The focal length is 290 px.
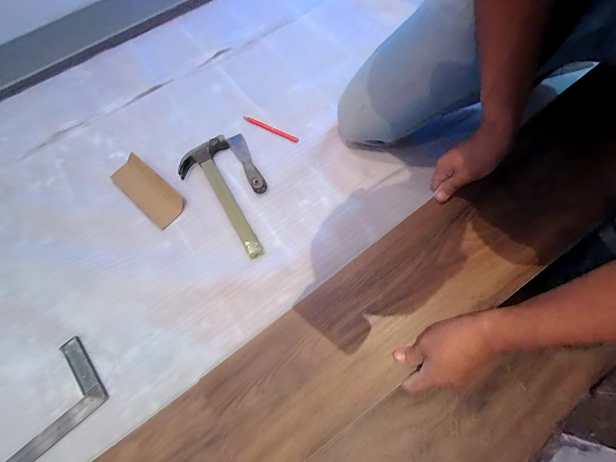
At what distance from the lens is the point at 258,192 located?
23.24 inches

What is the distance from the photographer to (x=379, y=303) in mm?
449

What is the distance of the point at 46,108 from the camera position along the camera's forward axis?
2.307 ft

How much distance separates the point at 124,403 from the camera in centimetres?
45.0

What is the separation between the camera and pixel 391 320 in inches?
17.29

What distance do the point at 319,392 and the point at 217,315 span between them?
0.703 ft

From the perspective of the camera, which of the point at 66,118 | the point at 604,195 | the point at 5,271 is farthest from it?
the point at 66,118

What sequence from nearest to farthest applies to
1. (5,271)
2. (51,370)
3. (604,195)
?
(604,195) → (51,370) → (5,271)

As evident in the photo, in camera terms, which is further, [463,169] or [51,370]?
[51,370]

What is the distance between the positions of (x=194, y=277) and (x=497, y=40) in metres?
0.585

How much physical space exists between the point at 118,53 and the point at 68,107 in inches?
8.40

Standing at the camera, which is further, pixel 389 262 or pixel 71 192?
pixel 71 192

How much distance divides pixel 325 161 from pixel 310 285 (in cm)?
27.3

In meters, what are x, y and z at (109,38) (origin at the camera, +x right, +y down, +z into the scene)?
(-0.534, -0.517, 0.770)

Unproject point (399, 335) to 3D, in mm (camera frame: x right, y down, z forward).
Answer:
(138, 157, 432)

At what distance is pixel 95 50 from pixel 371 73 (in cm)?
79.7

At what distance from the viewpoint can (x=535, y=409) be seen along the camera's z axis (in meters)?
0.423

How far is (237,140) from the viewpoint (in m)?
0.650

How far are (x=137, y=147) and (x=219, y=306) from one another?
42.5 cm

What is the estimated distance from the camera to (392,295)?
1.473 ft

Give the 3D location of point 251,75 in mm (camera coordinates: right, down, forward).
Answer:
(-147, -401, 740)

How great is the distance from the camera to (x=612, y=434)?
1.130 feet

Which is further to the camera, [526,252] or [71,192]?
[71,192]
